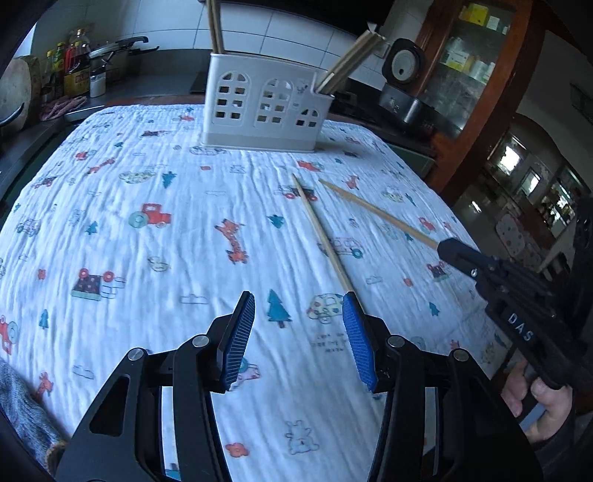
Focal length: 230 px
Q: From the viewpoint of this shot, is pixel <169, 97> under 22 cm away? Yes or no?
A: no
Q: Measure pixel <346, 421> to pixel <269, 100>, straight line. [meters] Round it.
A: 0.37 m
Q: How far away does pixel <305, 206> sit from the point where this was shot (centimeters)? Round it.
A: 26 cm
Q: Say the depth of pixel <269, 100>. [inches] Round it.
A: 11 in
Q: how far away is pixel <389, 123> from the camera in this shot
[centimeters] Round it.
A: 95 cm
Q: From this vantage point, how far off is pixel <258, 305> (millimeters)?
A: 169 mm
